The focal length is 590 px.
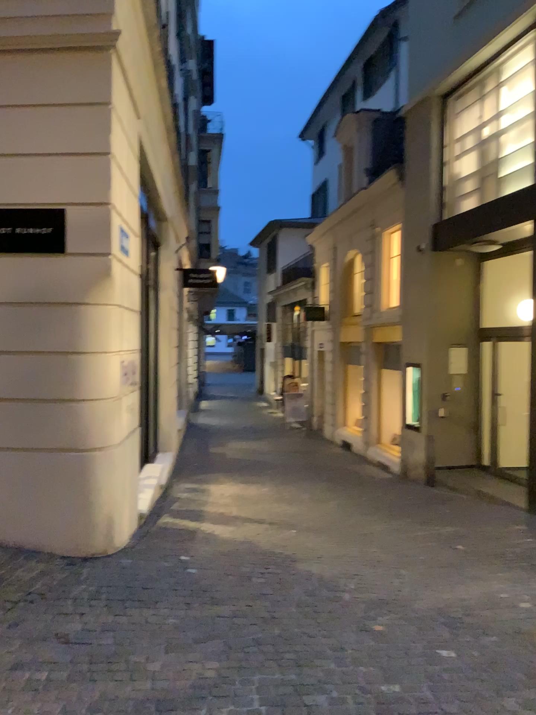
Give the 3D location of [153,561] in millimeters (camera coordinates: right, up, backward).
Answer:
(-841, -1571, -4387)

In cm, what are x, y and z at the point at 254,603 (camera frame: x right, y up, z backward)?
(-8, -164, -383)

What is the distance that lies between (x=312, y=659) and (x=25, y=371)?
3.00 m

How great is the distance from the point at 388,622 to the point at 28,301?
3.46 m

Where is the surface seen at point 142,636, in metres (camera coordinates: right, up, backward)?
(-0.69, -1.58, -3.25)

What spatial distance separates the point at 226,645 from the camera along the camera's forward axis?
322 centimetres

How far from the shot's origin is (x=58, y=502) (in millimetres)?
4602

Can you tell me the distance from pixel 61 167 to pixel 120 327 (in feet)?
4.26

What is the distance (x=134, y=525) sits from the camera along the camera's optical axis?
16.3 feet

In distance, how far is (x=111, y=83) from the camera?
4551 millimetres

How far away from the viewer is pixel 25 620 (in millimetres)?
3387

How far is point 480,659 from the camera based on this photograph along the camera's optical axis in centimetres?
314

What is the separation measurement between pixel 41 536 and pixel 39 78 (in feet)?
11.6

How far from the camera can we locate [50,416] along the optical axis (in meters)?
4.61

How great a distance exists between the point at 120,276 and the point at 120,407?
1047mm

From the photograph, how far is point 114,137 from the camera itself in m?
4.55

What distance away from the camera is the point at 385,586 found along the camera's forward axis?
4.34m
